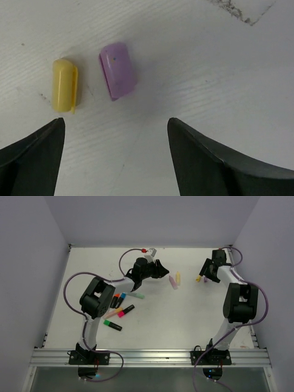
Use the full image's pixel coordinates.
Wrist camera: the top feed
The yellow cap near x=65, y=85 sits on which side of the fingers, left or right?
Confirmed: left.
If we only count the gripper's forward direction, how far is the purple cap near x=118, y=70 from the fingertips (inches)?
Close to 1.7 inches.
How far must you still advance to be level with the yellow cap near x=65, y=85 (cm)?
I'd say 3.7 centimeters.
